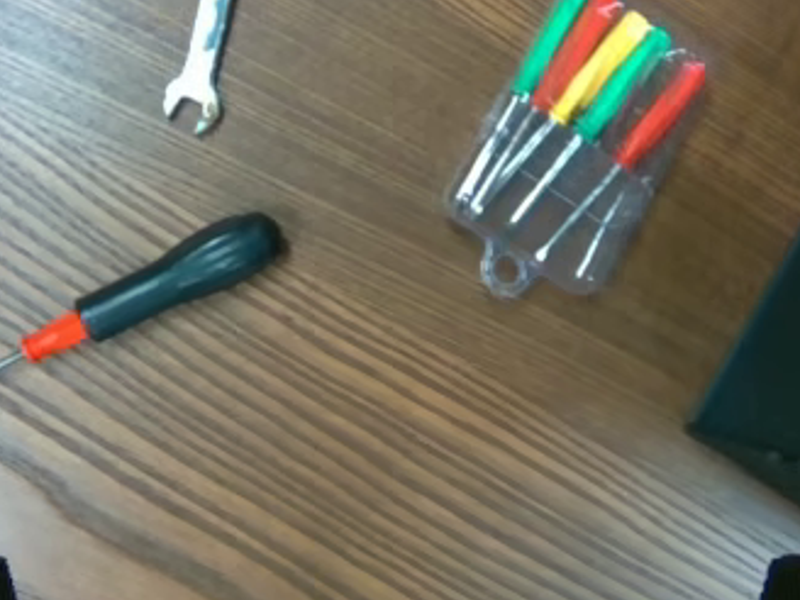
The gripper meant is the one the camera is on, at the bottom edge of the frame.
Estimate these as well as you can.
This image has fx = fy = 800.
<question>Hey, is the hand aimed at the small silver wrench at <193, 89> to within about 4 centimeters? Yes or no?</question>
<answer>no</answer>
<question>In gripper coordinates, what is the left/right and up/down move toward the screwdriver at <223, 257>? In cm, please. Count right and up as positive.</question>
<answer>-6.0, -3.3</answer>
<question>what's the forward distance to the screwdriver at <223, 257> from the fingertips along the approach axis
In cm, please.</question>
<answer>18.9</answer>
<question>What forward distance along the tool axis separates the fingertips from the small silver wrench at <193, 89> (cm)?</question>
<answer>22.6</answer>
